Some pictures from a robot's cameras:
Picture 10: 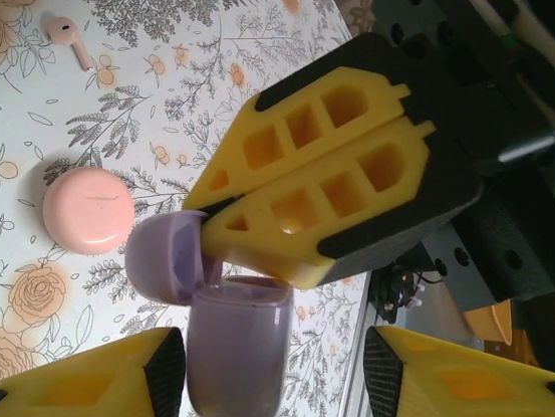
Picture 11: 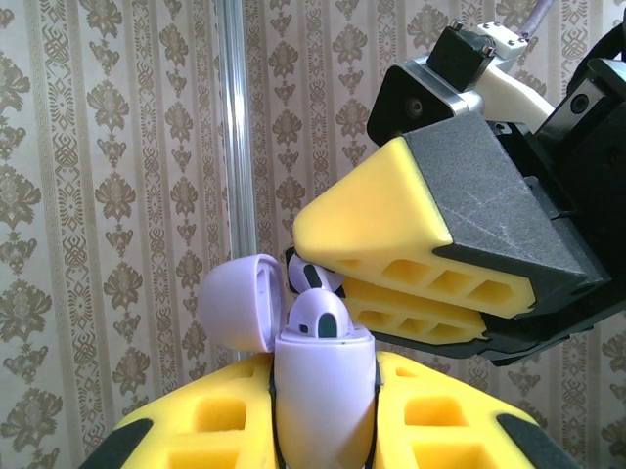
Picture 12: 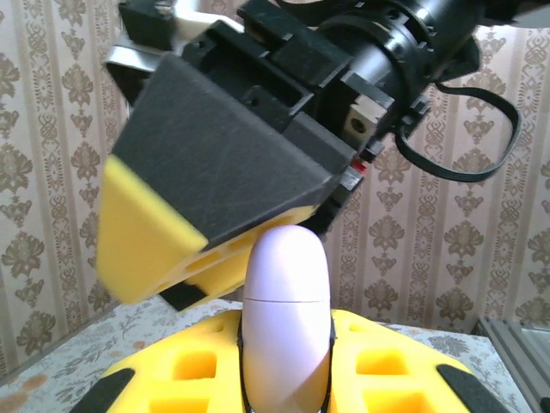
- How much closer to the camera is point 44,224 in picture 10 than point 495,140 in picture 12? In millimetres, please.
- 369 millimeters.
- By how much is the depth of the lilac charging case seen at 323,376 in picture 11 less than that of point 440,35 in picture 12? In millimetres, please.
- 80 millimeters.
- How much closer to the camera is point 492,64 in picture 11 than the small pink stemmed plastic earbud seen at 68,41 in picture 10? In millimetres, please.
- 66 millimeters.
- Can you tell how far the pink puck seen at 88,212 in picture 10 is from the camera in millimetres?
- 205 millimeters.
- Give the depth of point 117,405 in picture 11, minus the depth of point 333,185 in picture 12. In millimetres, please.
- 473 millimeters.
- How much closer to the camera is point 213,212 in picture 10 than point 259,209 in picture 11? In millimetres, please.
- 717 millimeters.
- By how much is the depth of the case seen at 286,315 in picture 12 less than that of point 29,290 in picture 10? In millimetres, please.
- 125 millimeters.
